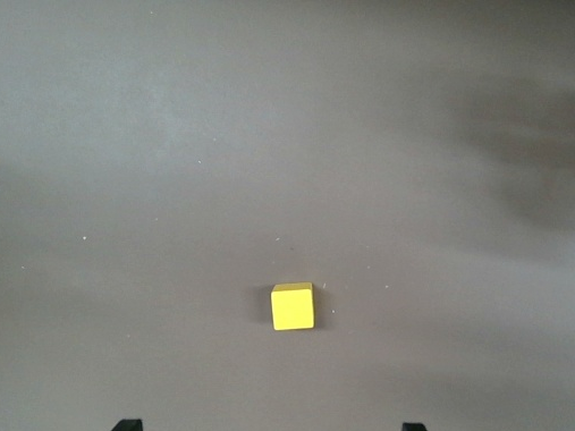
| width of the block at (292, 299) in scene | 0.05 meters |
